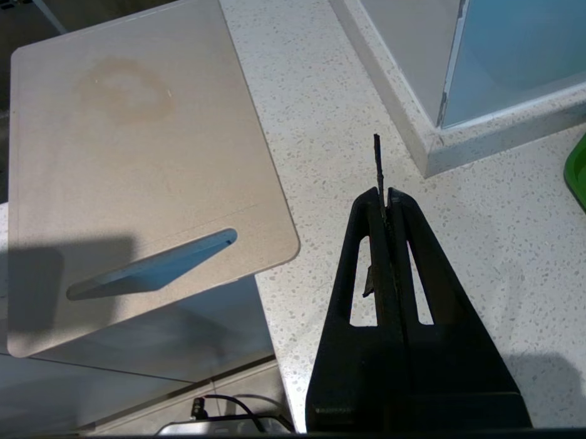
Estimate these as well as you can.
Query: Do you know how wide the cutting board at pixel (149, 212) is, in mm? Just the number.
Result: 246
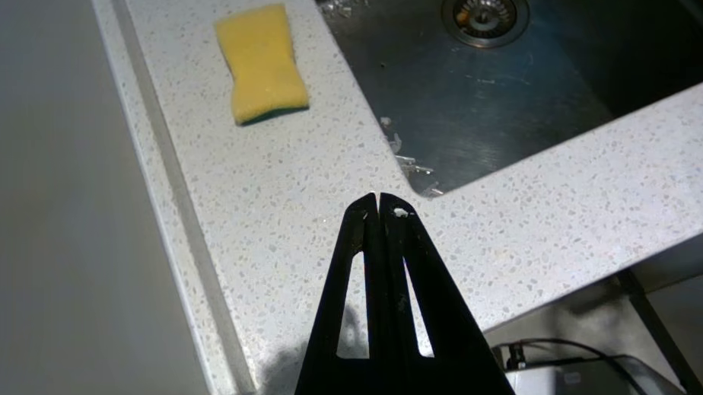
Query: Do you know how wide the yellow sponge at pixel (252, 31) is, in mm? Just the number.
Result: 51
